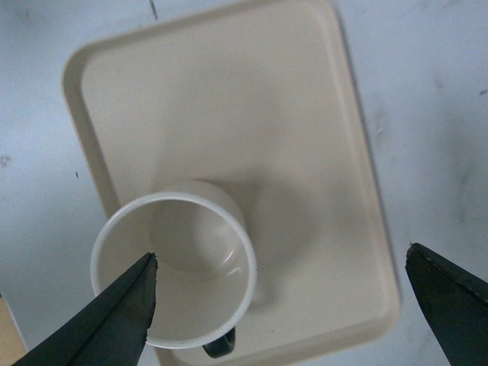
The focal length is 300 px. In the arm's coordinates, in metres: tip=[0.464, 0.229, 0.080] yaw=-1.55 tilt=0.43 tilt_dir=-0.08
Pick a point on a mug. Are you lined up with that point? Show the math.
Mug: pixel (188, 223)
Where the gripper would land: (244, 196)
Offset right in the picture ≈ -0.045 m
Offset up in the picture ≈ -0.022 m
Picture right, in the arm's axes = (cos(yaw), sin(yaw)) = (cos(-1.55), sin(-1.55)) = (0.021, -1.000)
Picture up, in the arm's axes = (-sin(yaw), cos(yaw)) = (1.000, 0.021)
Move = offset right · picture right + offset up · picture up = -0.045 · (0.021, -1.000) + (-0.022) · (1.000, 0.021) = (-0.023, 0.045) m
Goal = tip + move = (0.464, 0.229) + (-0.023, 0.045) = (0.441, 0.274) m
Length of the move = √((-0.023)² + 0.045²) = 0.051 m
Lined up (within 0.02 m)? 0.051 ≥ 0.02, so no
